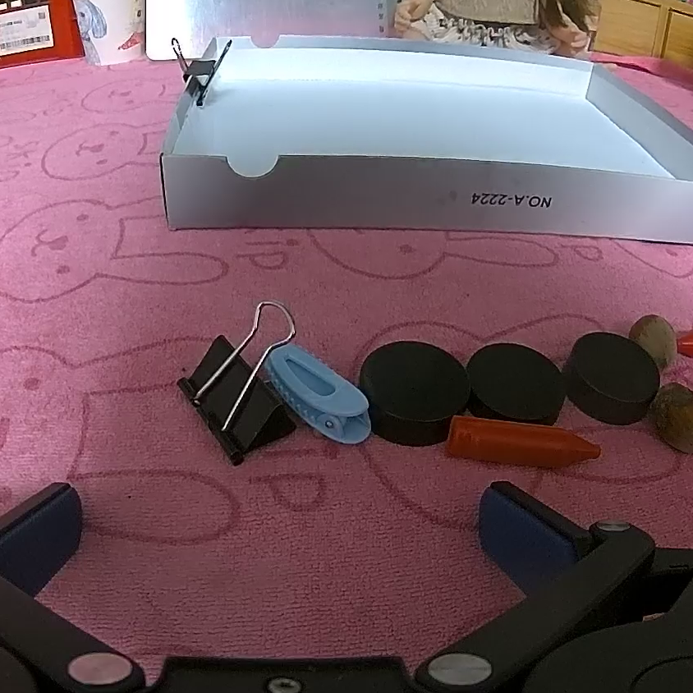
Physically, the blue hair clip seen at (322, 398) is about 4 cm in length.
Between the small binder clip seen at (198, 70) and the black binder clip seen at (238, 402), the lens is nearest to the black binder clip.
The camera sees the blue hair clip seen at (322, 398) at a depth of 17 cm.
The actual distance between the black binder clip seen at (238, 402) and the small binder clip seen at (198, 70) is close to 24 cm.
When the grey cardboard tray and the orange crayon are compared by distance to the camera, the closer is the orange crayon.
